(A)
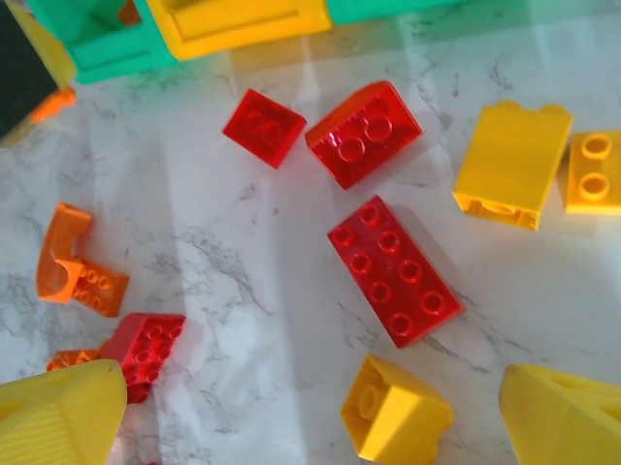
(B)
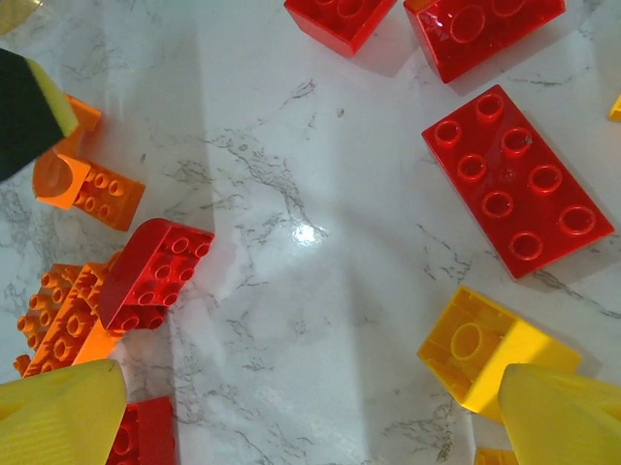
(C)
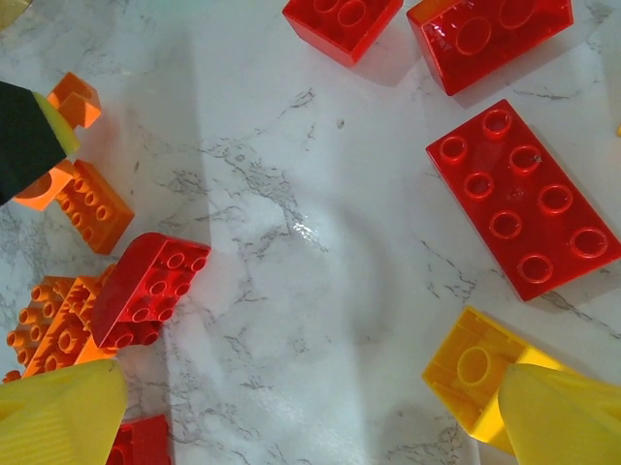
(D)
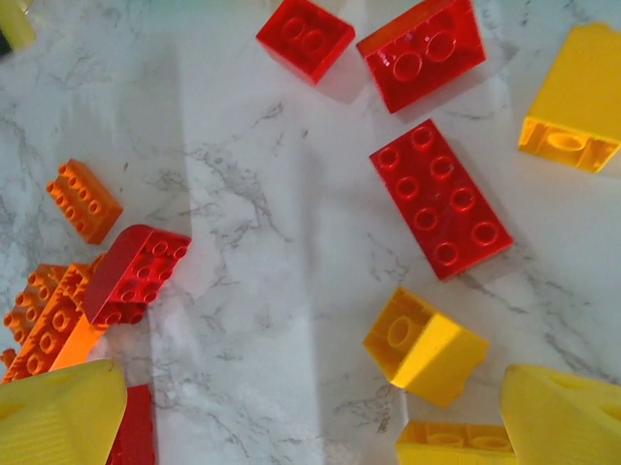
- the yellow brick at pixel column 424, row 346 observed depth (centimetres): 13.9
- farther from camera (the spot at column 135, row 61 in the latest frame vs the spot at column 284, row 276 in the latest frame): spot at column 135, row 61 in the latest frame
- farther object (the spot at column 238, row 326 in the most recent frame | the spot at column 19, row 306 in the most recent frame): spot at column 19, row 306 in the most recent frame
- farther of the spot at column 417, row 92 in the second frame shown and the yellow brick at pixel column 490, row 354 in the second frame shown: spot at column 417, row 92 in the second frame shown
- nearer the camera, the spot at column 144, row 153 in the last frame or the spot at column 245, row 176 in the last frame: spot at column 245, row 176 in the last frame
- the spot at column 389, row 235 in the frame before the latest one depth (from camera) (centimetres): 16.1
